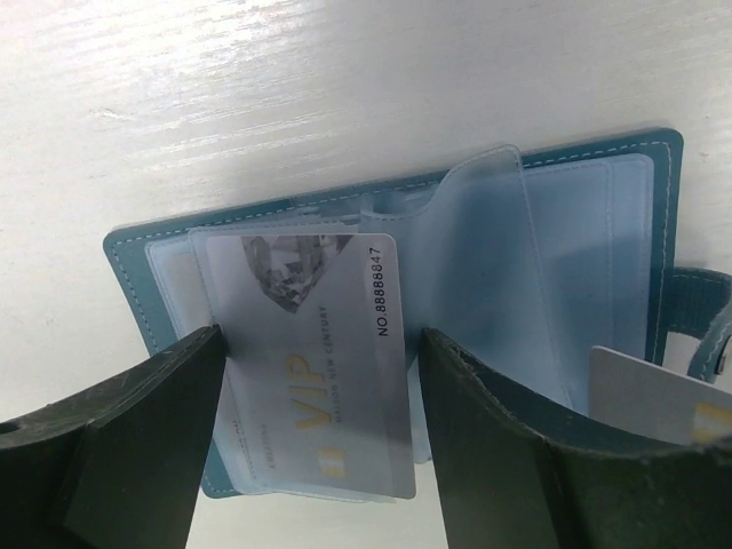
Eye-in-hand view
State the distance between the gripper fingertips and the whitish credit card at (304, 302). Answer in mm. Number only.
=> 16
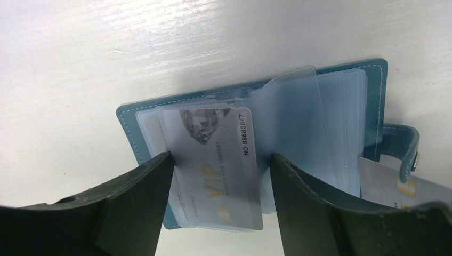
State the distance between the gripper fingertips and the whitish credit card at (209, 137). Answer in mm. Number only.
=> 24
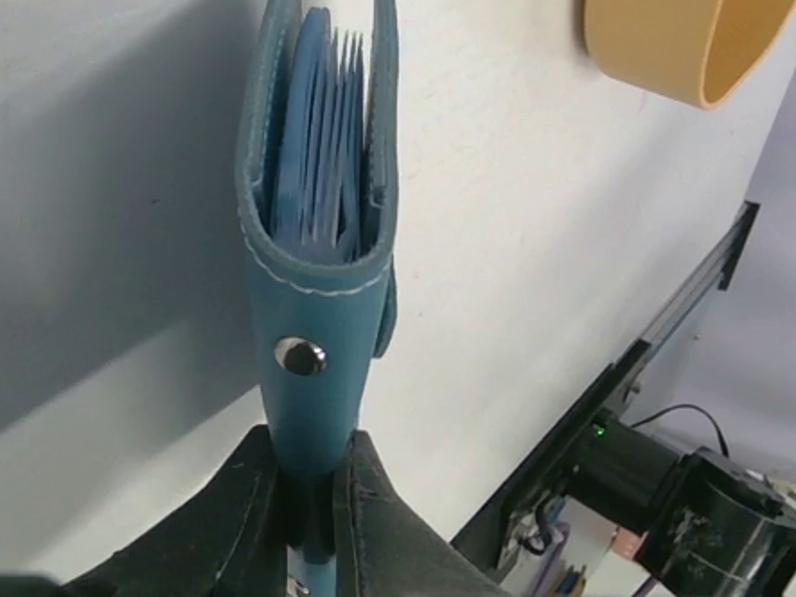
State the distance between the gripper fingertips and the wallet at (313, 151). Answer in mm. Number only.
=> 61
